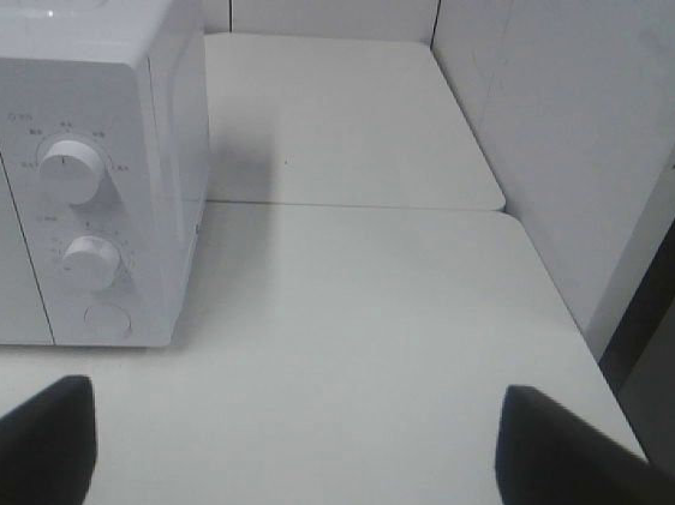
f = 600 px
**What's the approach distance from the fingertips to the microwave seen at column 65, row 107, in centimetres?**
27.7 centimetres.

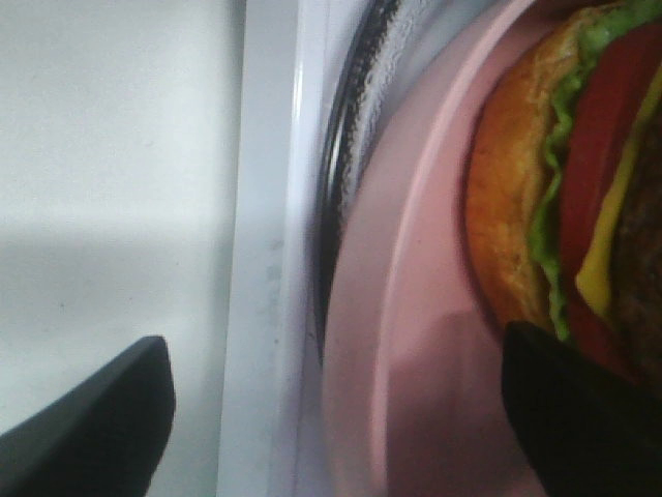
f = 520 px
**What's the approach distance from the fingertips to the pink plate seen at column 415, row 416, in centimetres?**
0.9 centimetres.

